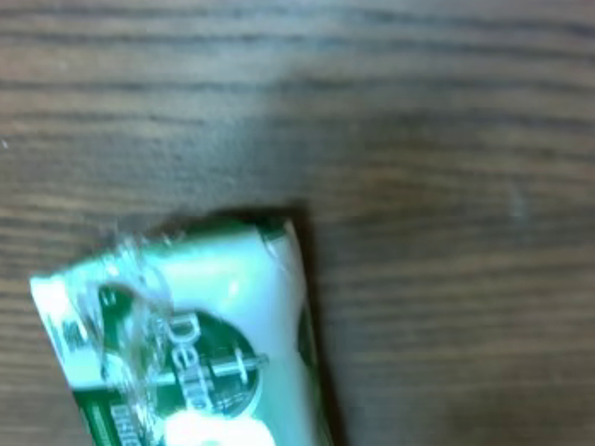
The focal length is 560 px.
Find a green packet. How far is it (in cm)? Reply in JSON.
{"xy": [174, 315], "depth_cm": 10.9}
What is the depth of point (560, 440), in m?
0.14
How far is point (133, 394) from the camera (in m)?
0.12
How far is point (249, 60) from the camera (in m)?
0.12
